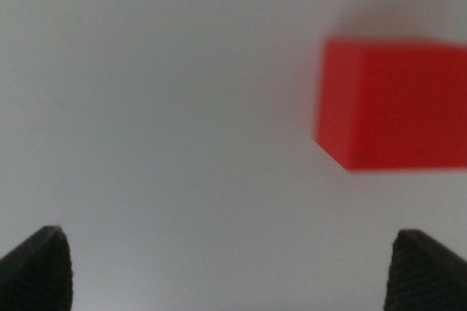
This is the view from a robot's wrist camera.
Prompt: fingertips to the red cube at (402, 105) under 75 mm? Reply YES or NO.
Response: NO

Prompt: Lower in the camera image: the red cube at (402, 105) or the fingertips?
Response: the fingertips

